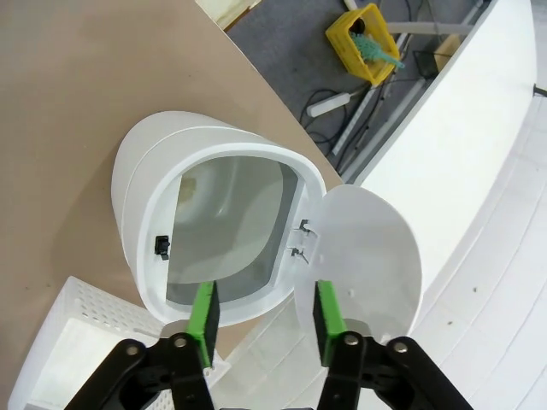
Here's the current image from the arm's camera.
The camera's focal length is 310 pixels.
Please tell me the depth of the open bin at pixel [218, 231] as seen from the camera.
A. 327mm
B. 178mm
A.
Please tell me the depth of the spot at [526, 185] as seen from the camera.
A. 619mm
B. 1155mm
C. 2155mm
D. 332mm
B.
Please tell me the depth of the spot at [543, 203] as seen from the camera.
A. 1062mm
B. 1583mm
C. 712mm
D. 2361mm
A.
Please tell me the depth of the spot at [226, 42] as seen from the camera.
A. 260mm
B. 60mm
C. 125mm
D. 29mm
A.
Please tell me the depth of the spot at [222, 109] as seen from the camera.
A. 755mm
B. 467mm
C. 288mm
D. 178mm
C.
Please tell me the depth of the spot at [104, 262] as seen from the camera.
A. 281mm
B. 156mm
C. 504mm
A.
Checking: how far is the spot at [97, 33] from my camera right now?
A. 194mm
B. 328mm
A.
